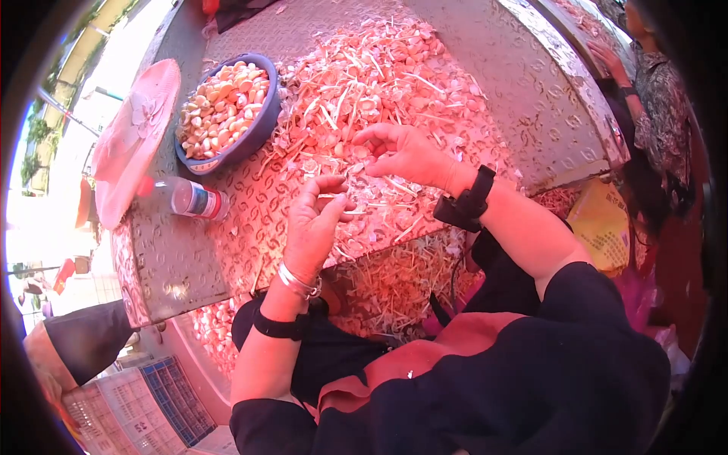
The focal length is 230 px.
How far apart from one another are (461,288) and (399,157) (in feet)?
1.84

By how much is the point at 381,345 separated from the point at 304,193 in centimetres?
34.1

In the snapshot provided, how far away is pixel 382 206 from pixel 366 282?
357 millimetres

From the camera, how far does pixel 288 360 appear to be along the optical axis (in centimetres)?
25.1

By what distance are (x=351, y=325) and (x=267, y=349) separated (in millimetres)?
556

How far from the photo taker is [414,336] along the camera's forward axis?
0.72 meters

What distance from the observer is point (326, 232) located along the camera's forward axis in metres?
0.25

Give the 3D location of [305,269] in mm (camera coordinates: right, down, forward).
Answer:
(-61, 36, 245)

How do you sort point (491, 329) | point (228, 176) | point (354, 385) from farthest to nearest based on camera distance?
1. point (228, 176)
2. point (354, 385)
3. point (491, 329)

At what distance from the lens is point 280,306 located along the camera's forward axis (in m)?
0.24

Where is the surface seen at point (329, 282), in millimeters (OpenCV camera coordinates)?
(-108, 151, 753)

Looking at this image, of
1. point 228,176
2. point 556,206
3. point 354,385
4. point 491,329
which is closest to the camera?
point 491,329

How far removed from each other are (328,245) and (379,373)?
7.68 inches

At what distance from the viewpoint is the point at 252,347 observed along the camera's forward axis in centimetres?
23.4

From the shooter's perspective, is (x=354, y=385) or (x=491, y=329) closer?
(x=491, y=329)

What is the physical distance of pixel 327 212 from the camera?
26.1 cm

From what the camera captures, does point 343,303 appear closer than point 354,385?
No

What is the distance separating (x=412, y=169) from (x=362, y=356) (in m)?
0.35

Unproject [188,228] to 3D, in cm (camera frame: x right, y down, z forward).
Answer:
(-35.7, -1.6, 38.2)

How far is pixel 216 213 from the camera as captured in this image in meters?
0.41

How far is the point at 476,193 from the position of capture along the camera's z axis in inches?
9.74

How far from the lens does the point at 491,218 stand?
0.829 feet

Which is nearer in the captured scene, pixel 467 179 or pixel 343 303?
pixel 467 179
